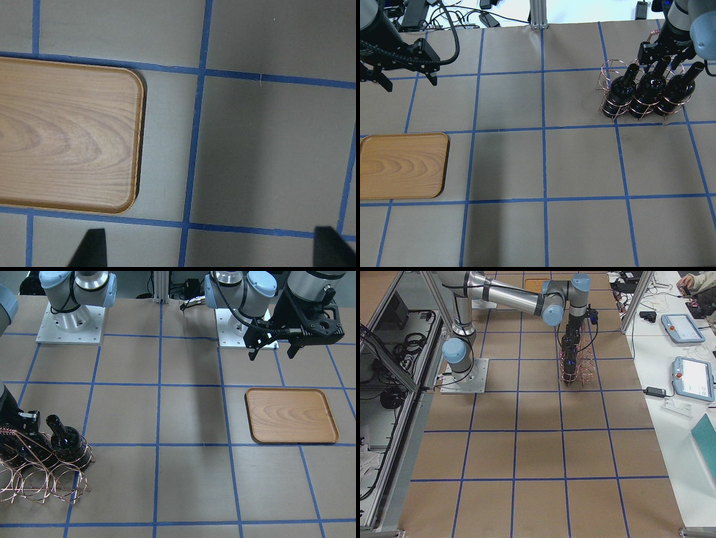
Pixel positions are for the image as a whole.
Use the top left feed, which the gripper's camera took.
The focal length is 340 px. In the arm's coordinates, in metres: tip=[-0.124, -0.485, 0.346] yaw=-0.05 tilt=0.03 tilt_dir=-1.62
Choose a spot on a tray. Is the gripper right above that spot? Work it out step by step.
Tray: at (40, 131)
Spot straight below the gripper: (189, 120)
Gap right in the image ≈ -0.223 m
Gap up in the image ≈ -0.015 m
Image right, in the arm's axes = (cos(yaw), sin(yaw)) = (cos(-0.05), sin(-0.05)) = (0.999, -0.050)
Image up, in the arm's axes = (-sin(yaw), cos(yaw)) = (0.050, 0.999)
Move = gap right · image right + gap up · image up = -0.223 · (0.999, -0.050) + (-0.015) · (0.050, 0.999) = (-0.224, -0.004) m
Target = tip + move = (-0.124, -0.485) + (-0.224, -0.004) = (-0.348, -0.489) m
Distance to move = √((-0.224)² + (-0.004)²) = 0.224 m
Lined up (within 0.02 m)? 0.224 ≥ 0.02, so no
